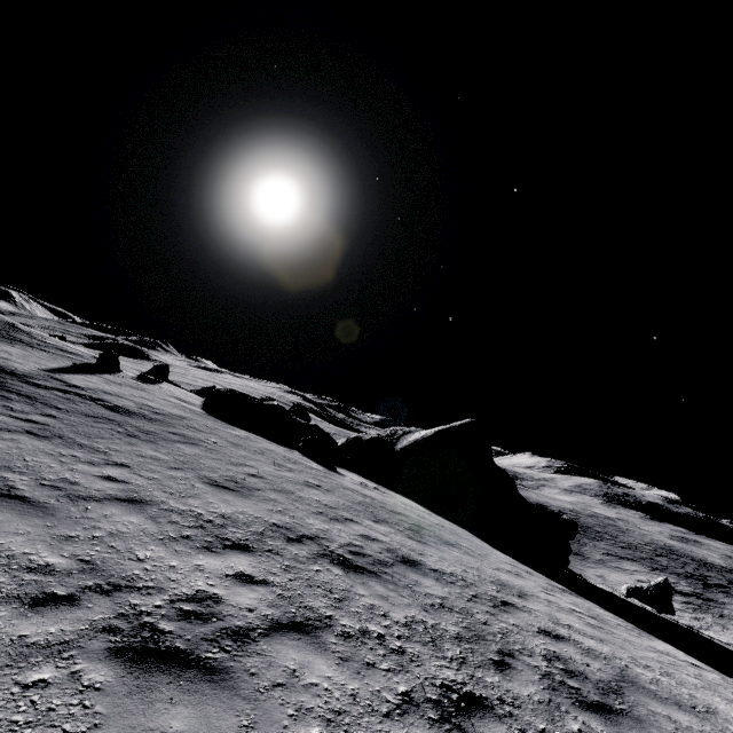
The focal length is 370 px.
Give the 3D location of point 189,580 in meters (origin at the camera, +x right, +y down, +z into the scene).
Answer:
(-2.41, 2.91, 5.00)

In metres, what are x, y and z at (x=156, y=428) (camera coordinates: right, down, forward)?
(-7.44, 2.21, 12.97)

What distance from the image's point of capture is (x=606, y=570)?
39.7 metres

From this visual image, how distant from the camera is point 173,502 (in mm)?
7359

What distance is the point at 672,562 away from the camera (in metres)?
48.0

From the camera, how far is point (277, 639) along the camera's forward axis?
4.38 m

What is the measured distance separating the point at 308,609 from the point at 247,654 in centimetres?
135

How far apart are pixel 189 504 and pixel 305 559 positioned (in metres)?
2.69

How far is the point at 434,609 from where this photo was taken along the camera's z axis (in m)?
6.47

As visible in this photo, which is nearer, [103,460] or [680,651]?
[103,460]

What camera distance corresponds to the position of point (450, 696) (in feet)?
14.3

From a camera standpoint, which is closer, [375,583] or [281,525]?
[375,583]

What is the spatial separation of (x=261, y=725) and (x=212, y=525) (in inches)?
164

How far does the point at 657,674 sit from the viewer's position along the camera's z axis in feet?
22.8

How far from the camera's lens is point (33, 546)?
4652 millimetres

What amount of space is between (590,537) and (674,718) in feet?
181

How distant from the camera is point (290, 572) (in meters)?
6.14

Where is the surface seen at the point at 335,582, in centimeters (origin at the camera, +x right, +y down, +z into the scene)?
(-54, 370, 629)

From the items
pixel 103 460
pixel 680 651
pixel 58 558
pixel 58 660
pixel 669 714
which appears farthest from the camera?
pixel 680 651

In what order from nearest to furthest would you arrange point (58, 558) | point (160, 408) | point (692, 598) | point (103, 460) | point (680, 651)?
point (58, 558), point (103, 460), point (680, 651), point (160, 408), point (692, 598)

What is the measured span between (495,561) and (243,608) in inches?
396

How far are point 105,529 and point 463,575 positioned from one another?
7.57 m

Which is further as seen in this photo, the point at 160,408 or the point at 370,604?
the point at 160,408
